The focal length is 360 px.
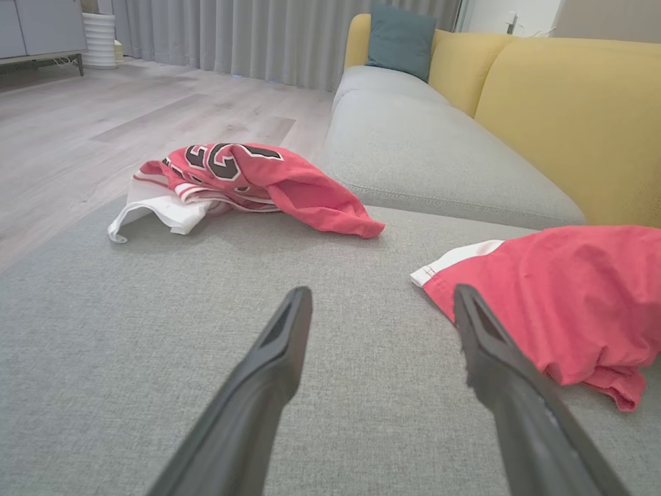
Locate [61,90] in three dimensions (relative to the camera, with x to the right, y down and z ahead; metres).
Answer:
(-1.554, -0.916, 2.265)

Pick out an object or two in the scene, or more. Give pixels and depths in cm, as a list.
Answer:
- blue-green pillow (401, 33): 248.1 cm

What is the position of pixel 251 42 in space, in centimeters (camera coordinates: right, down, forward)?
(-71.3, -189.2, 346.2)

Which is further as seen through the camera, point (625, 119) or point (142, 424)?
point (625, 119)

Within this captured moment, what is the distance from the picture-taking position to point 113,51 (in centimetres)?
293.0

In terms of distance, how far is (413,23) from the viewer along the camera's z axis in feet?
8.141

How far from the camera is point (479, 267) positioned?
0.951ft

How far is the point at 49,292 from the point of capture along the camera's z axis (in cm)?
28.5

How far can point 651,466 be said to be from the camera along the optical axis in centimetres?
18.1

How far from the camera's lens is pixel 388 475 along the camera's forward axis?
17.8 centimetres

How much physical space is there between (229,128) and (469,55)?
4.265 feet

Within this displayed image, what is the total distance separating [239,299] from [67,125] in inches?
74.74

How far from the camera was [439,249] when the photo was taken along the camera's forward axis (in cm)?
37.1

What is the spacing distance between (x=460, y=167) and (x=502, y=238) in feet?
1.073

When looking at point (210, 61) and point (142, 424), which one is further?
point (210, 61)

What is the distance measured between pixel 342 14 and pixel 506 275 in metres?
3.706

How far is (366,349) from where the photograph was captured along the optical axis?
0.245 metres
